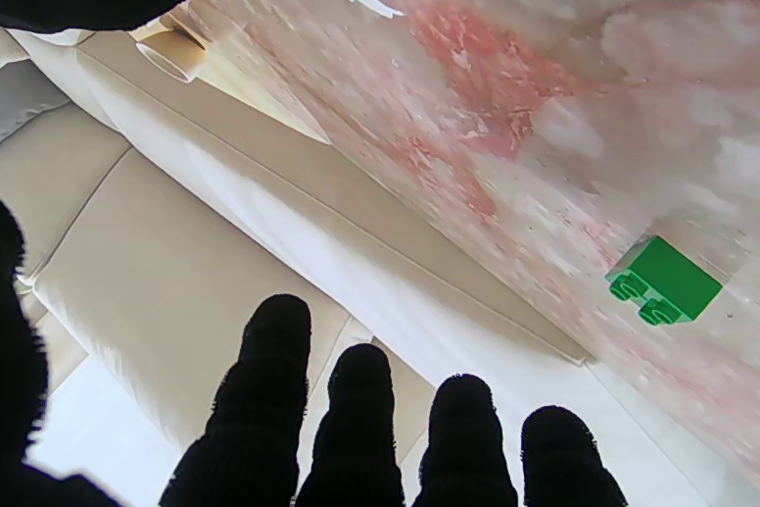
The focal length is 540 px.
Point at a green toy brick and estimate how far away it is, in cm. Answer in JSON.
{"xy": [655, 278], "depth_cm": 21.9}
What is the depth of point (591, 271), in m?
0.316
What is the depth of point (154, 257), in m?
0.614
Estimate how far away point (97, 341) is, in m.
0.585
